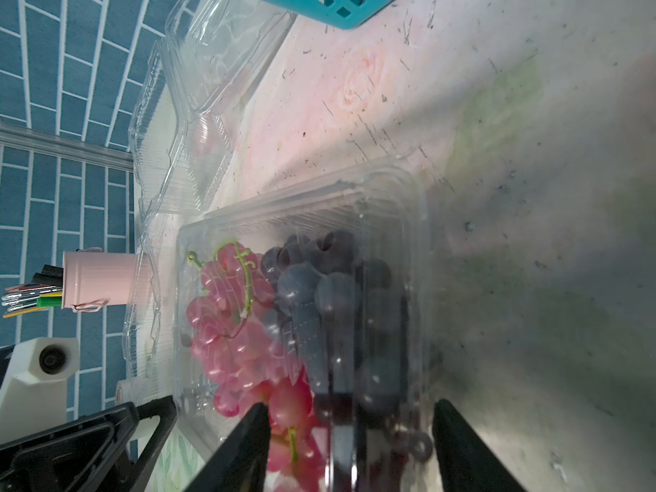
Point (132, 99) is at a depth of 59 centimetres.
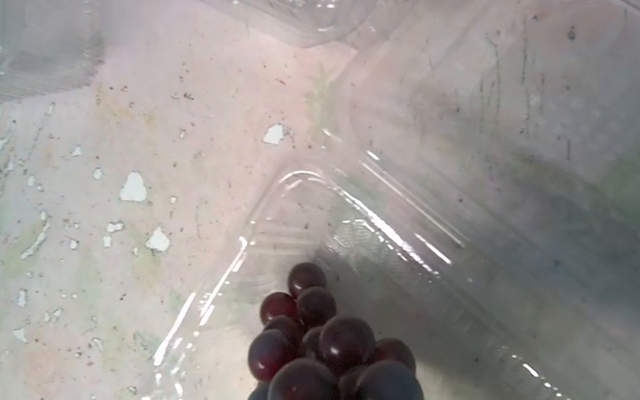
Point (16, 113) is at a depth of 30 centimetres.
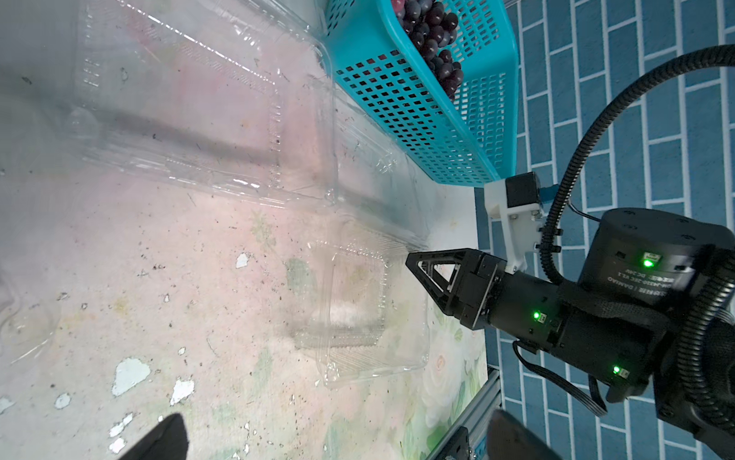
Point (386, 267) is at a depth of 39 centimetres.
